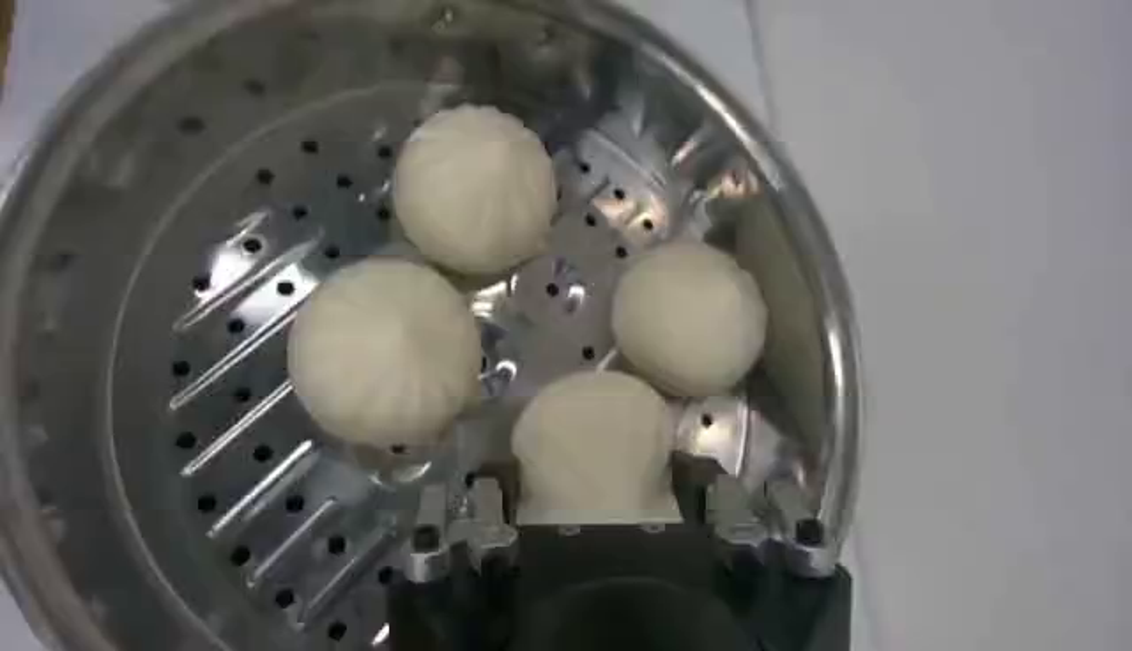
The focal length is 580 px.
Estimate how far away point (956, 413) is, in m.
0.394
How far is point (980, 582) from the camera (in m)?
0.372
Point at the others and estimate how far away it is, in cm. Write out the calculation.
Pixel: (381, 349)
Endpoints: (322, 430), (449, 285)
Apparent span = sqrt((449 - 322)**2 + (430 - 285)**2) = 193 px
Actual span ~ 7.3 cm
Distance = focal length * actual span / apparent span = 580 * 7.3 / 193 = 21.9 cm
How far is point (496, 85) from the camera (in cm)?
28.3
